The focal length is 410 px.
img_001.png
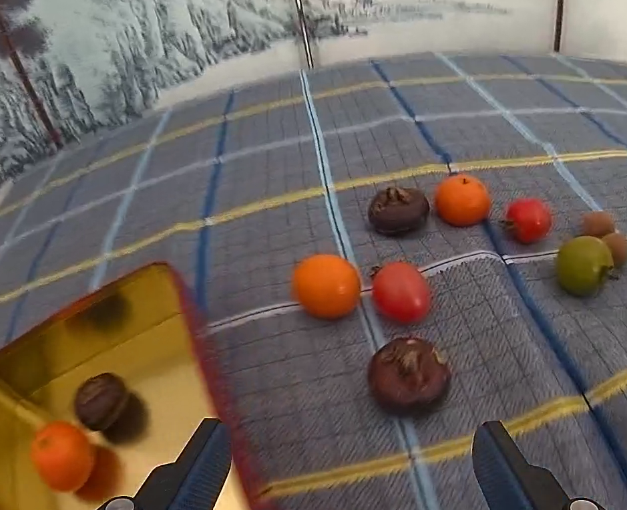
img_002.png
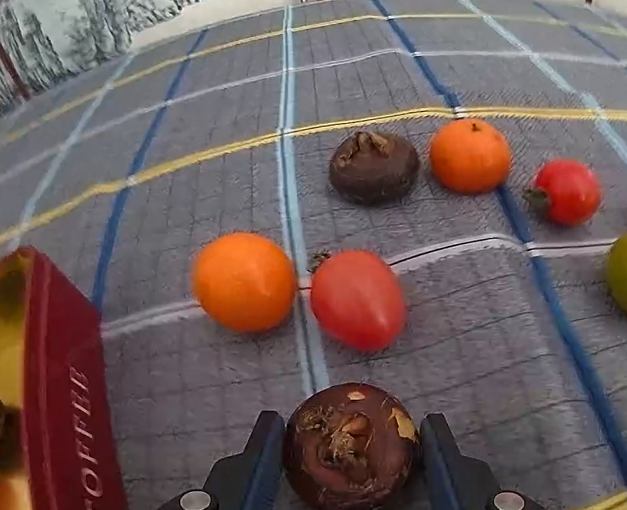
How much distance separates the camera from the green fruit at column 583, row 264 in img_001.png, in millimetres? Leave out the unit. 201
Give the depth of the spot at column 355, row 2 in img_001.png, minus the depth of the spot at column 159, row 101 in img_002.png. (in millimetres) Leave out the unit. 291
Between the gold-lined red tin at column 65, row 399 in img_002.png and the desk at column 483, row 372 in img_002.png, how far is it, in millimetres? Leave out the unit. 146
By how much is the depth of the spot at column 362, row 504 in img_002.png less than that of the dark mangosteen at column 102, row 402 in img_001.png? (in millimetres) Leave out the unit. 110
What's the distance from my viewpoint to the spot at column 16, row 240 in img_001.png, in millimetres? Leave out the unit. 420
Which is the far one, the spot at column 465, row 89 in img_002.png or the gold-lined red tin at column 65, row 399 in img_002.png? spot at column 465, row 89 in img_002.png
